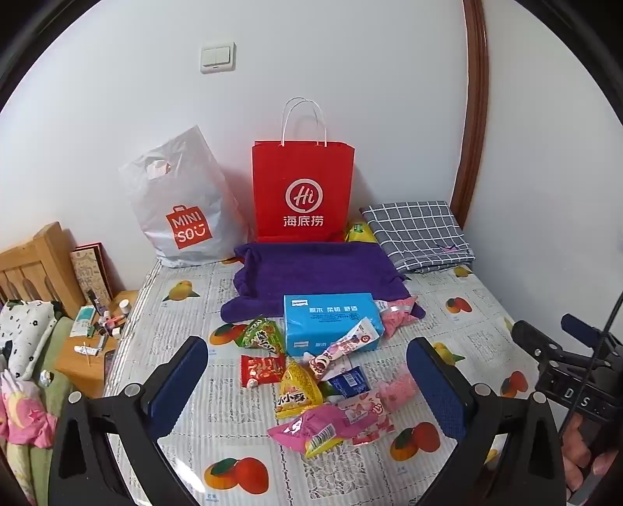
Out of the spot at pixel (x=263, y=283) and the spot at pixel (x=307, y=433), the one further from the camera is the spot at pixel (x=263, y=283).
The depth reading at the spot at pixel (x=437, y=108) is 0.538 m.
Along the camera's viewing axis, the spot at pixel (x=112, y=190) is 0.510 m out.
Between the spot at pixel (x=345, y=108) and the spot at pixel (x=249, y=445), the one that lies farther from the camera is the spot at pixel (x=345, y=108).
